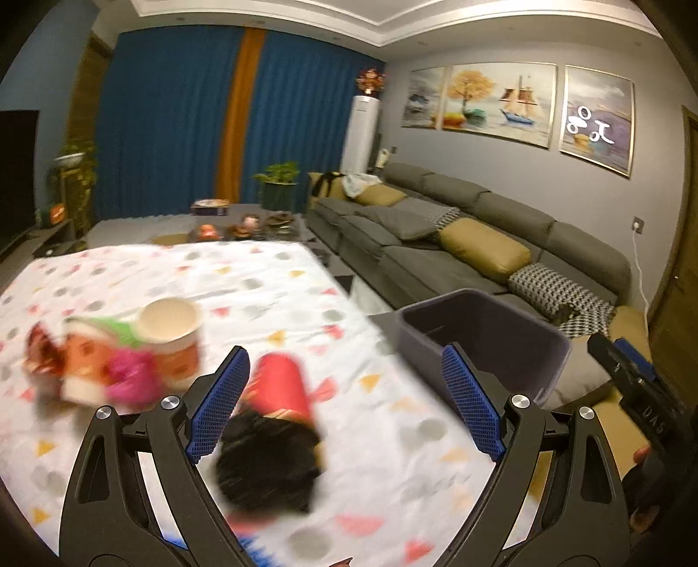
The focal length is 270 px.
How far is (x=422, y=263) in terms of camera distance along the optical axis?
4.913 feet

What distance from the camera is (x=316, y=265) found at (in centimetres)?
56.8

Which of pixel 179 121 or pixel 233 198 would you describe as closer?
pixel 179 121

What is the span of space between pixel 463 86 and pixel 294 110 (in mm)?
1997

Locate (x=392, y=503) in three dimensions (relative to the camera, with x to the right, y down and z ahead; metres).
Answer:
(0.039, 0.193, 0.163)

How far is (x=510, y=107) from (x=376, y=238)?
167.6 centimetres

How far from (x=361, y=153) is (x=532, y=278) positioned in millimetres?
2580

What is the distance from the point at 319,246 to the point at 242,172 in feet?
7.215

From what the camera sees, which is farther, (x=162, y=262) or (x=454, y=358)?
(x=162, y=262)

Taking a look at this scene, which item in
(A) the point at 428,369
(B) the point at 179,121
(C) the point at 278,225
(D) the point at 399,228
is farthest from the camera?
(B) the point at 179,121

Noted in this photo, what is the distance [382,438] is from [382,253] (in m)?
1.486

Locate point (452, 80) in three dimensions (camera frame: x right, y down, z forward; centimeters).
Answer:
(109.8, -204.3, 203.1)

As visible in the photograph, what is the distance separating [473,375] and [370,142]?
349.7 centimetres

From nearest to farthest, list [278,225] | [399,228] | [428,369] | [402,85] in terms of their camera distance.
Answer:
[428,369]
[278,225]
[399,228]
[402,85]

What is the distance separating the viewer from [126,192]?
220.4cm

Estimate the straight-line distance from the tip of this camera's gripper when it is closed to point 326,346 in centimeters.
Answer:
22.3

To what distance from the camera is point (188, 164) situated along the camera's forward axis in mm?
2487

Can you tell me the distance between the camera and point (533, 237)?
57.44 inches

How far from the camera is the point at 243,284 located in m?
0.438

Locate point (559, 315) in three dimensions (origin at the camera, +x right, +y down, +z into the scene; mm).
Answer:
(958, 172, 905)

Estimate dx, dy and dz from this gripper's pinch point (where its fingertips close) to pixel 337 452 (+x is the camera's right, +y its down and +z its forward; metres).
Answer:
(-0.008, 0.127, 0.077)

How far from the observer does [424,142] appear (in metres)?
2.555

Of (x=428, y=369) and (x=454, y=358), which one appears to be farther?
(x=428, y=369)

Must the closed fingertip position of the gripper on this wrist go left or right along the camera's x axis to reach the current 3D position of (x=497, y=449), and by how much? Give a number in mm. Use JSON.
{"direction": "right", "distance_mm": 44}

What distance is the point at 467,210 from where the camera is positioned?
194.7 centimetres

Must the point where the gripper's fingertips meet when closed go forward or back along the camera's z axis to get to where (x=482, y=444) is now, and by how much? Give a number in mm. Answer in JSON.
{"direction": "back", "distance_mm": 66}

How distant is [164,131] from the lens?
2.147 m
